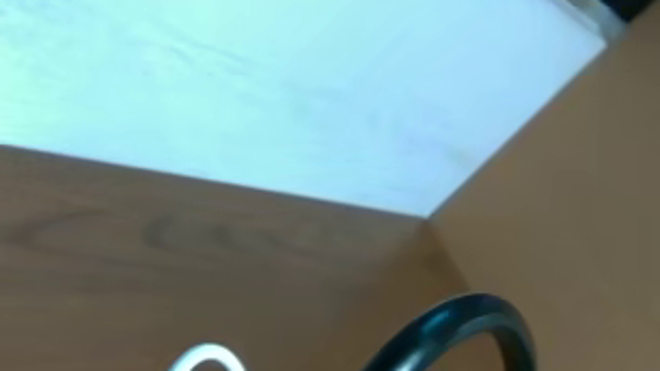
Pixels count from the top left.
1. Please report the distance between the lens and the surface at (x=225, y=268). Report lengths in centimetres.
69.7 cm
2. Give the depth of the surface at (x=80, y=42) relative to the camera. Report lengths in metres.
0.570 m
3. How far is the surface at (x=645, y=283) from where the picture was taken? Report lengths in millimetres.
889 mm
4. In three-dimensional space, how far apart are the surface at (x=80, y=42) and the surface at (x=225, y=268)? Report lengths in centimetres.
25.6 cm
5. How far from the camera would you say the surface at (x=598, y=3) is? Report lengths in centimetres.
94.6 cm
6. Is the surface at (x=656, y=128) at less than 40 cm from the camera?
no
